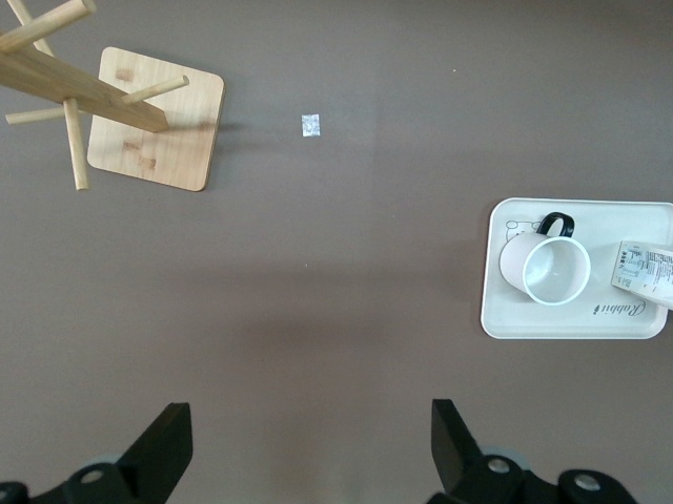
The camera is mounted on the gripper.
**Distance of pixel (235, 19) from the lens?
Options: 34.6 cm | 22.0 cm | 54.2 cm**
54.2 cm

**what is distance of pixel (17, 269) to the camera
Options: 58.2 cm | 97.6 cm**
58.2 cm

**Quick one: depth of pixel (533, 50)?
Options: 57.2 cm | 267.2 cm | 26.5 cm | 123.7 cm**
57.2 cm

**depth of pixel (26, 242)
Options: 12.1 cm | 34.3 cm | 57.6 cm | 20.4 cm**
57.6 cm

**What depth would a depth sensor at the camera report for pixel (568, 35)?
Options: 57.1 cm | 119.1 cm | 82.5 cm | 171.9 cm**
57.1 cm

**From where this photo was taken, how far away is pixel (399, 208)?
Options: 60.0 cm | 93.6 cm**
60.0 cm

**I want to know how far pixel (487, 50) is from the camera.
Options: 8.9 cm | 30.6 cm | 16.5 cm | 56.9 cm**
56.9 cm

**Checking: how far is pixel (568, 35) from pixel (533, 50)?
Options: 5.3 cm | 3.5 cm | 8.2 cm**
5.3 cm

